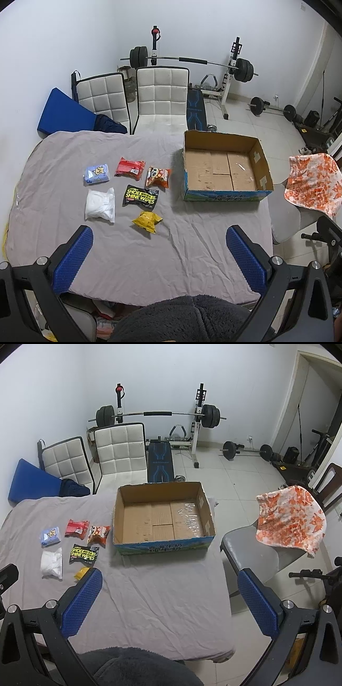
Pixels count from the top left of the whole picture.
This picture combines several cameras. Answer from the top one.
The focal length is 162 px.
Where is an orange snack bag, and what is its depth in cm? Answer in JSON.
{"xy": [158, 176], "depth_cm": 59.2}
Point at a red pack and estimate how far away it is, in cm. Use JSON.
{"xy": [130, 168], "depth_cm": 64.2}
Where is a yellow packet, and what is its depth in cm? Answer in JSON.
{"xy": [147, 222], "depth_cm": 51.0}
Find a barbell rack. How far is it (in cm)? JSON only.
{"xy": [192, 60], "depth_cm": 152.3}
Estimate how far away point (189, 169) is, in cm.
65.2
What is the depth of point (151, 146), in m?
0.719
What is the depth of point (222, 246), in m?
0.500
